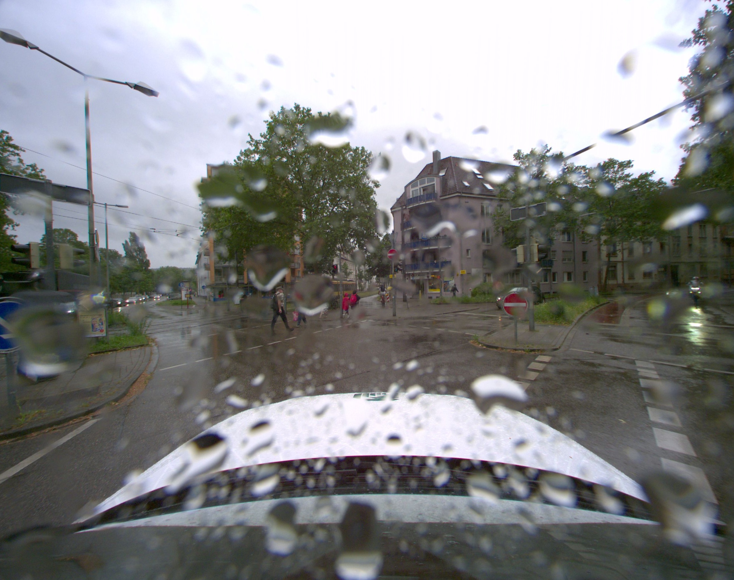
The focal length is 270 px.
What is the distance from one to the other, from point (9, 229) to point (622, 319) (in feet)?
129

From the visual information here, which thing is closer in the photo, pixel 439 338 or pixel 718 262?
pixel 439 338

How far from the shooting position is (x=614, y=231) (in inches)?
1251

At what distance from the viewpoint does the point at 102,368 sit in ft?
12.7

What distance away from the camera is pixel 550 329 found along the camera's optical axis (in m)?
6.73

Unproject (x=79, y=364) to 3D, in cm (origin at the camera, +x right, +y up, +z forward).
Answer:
(-397, -101, 373)

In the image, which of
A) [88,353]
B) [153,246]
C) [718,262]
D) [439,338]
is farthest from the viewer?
[718,262]

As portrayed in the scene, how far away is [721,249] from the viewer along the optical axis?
49032mm

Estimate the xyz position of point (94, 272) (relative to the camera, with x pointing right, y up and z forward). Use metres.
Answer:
(-3.97, 0.22, 3.92)

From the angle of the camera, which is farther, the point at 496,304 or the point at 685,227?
the point at 685,227

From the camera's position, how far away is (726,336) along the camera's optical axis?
7.53 meters

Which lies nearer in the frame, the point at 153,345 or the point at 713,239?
the point at 153,345

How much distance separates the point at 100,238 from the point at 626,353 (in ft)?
49.3

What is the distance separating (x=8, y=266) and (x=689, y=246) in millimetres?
84536

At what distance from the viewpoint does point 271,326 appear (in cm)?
996

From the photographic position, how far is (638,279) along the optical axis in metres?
41.7

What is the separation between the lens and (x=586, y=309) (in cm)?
1424

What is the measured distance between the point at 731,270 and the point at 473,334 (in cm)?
7607

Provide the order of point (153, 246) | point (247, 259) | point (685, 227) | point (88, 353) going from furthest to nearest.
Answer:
point (685, 227), point (247, 259), point (153, 246), point (88, 353)

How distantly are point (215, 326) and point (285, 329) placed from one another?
18.4 meters

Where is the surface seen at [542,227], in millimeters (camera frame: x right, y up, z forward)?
(17979, 6363, 29056)

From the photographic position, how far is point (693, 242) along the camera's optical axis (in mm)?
46267

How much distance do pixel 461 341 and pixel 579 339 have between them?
2697mm
